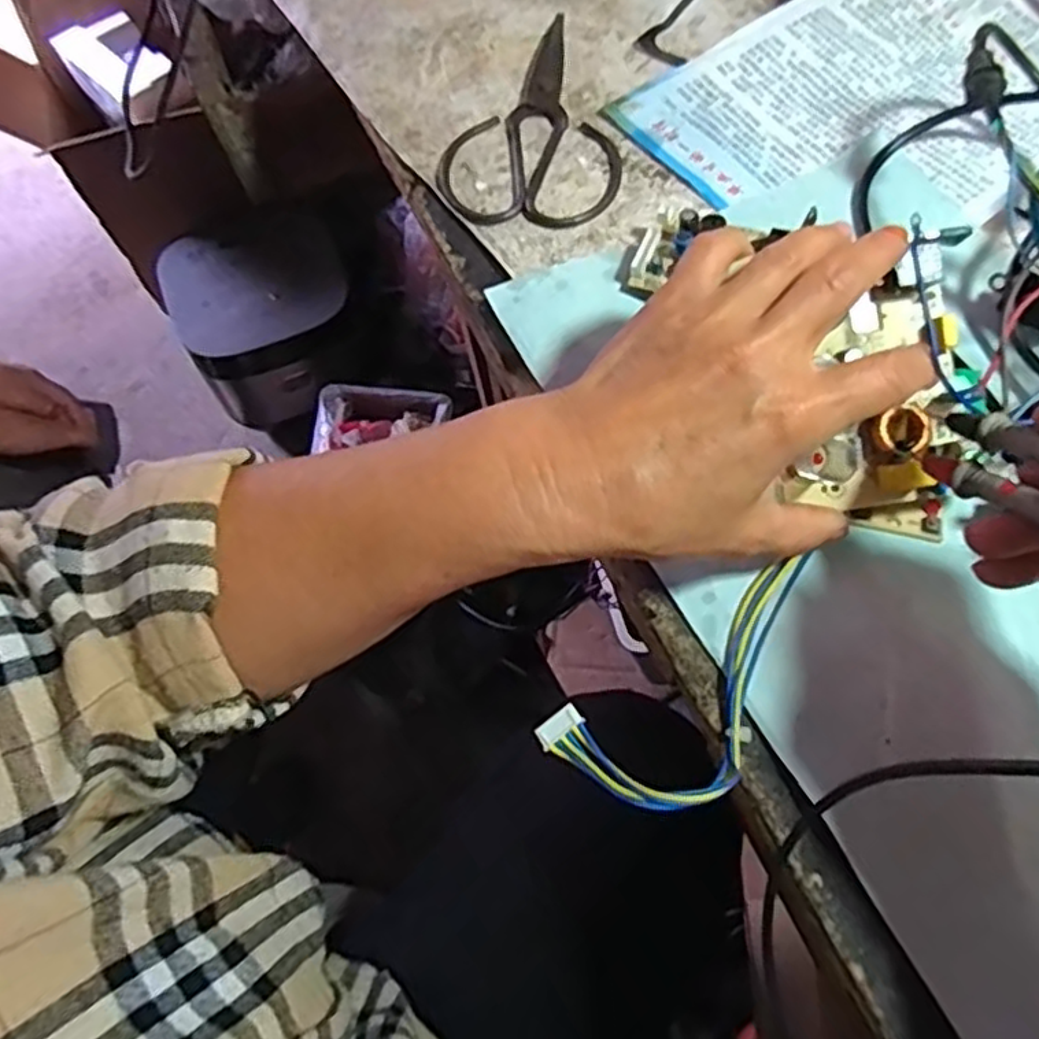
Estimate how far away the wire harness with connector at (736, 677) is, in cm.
29.2
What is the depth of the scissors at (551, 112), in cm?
49.4
